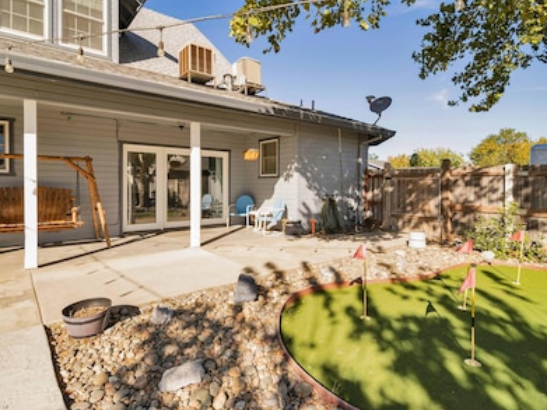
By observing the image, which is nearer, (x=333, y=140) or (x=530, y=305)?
(x=530, y=305)

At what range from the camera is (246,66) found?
907 cm

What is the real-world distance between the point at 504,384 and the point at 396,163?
42643 mm

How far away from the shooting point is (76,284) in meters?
4.18

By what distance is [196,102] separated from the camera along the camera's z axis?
19.6ft

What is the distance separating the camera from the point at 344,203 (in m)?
9.04

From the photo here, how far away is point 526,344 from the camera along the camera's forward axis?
2998 millimetres

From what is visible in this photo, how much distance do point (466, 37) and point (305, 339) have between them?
6926 millimetres

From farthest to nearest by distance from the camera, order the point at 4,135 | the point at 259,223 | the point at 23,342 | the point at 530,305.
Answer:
1. the point at 259,223
2. the point at 4,135
3. the point at 530,305
4. the point at 23,342

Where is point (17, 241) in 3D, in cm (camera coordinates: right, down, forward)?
(-500, 68, 664)

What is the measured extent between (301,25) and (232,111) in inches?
86.1

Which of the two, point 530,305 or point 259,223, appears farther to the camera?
point 259,223

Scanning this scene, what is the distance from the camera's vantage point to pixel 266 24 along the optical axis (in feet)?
15.9

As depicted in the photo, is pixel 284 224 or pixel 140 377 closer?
pixel 140 377

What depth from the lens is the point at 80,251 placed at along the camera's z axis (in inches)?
239

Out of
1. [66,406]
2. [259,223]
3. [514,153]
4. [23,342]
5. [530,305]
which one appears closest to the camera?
[66,406]

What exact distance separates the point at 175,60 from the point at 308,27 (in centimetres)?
512

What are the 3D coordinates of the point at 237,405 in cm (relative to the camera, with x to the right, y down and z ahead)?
(-24, 136, 231)

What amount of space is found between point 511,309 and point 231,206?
695cm

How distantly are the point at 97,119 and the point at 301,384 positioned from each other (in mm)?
6914

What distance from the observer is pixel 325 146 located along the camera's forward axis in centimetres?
857

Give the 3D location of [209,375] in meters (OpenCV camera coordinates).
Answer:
(-0.48, 1.29, 2.57)

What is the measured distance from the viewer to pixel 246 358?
2.79 meters
